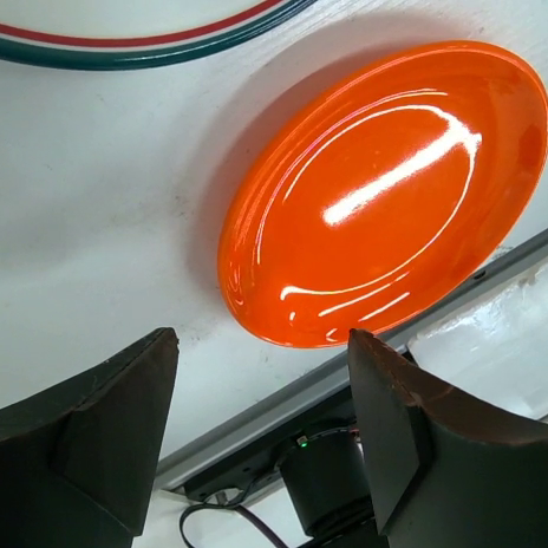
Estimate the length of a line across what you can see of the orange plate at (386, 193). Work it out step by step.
Real size ≈ 14.2 cm
Opposite edges: (228, 307), (538, 77)
Apparent size = √((538 − 228)² + (307 − 77)²) = 386 px
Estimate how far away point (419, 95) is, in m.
0.164
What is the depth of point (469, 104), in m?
0.175
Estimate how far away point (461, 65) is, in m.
0.152
